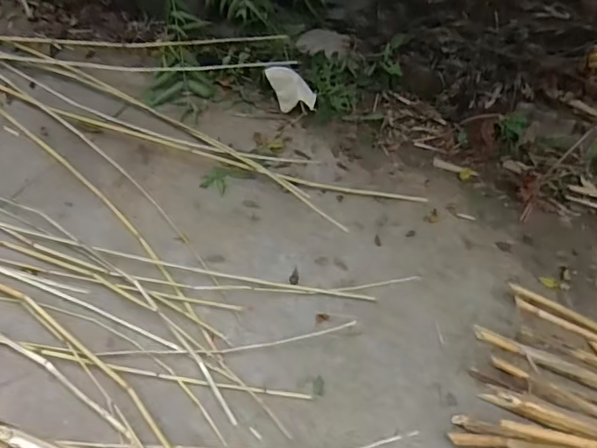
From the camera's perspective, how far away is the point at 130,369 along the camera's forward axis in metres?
0.900

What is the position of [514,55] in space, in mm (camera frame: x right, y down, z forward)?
(569, -444, 1412)

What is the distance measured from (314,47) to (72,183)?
29.58 inches

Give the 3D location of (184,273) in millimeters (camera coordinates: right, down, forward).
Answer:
(-222, 96, 1041)

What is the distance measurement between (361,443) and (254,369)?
0.699ft

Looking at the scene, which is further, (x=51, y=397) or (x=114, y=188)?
(x=114, y=188)

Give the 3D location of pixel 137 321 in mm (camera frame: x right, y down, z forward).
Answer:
(-290, 176, 964)

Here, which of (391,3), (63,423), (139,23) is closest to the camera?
(63,423)

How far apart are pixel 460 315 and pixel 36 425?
2.547 feet

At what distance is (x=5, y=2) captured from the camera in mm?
1671

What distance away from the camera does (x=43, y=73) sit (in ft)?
4.758

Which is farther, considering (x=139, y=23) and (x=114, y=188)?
(x=139, y=23)

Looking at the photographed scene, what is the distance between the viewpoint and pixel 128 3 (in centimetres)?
166.1

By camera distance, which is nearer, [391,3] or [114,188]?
[114,188]

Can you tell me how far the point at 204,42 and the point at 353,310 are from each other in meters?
0.913

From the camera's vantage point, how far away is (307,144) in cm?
133.6

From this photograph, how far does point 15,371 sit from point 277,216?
0.572 metres

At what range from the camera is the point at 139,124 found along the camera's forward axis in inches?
52.69

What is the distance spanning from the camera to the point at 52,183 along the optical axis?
1188 mm

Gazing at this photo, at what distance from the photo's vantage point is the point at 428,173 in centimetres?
130.7

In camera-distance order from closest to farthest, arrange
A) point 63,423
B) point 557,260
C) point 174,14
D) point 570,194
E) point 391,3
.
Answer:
1. point 63,423
2. point 557,260
3. point 570,194
4. point 174,14
5. point 391,3

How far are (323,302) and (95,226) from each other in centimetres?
49.1

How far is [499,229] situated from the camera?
120.1cm
